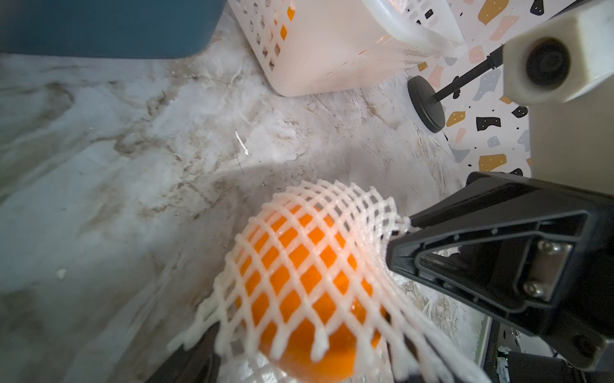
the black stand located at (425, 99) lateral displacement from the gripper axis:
23.1 cm to the right.
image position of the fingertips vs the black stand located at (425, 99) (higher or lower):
Lower.
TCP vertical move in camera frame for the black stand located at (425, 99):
Up.
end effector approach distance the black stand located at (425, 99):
38.0 cm.
